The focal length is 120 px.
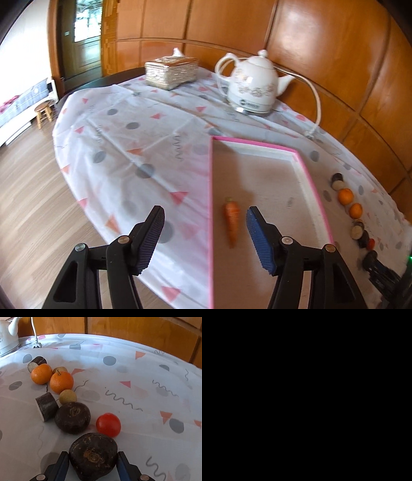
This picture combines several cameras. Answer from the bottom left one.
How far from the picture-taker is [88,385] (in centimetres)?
21.9

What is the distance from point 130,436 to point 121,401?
0.066m

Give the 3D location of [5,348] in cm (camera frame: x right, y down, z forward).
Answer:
(-35.8, -22.3, 33.7)

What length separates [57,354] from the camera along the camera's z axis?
0.932ft

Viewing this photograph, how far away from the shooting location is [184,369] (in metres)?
0.257

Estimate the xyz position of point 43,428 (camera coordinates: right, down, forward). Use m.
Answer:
(-0.075, 0.036, 0.143)

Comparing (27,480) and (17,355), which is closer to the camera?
(27,480)

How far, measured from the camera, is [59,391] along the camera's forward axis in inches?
7.19

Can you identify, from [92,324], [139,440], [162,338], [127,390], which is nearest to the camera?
[139,440]

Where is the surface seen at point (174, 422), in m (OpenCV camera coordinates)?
(0.124, 0.033, 0.173)

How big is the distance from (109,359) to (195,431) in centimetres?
24.0

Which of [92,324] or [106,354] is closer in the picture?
[106,354]

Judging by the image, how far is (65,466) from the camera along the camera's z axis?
0.289 feet

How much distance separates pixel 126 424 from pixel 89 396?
76 mm

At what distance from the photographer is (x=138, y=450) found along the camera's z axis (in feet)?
0.437

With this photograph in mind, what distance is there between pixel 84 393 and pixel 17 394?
0.405ft

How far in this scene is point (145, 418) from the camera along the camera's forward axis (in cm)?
17.4

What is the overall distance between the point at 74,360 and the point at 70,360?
0.44 inches

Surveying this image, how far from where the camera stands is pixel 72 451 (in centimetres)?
10.1

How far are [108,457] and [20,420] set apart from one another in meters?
0.135

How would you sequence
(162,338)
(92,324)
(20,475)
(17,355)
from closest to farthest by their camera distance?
(20,475) < (17,355) < (162,338) < (92,324)

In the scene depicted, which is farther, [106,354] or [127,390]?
[106,354]

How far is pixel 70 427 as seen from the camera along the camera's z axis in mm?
130
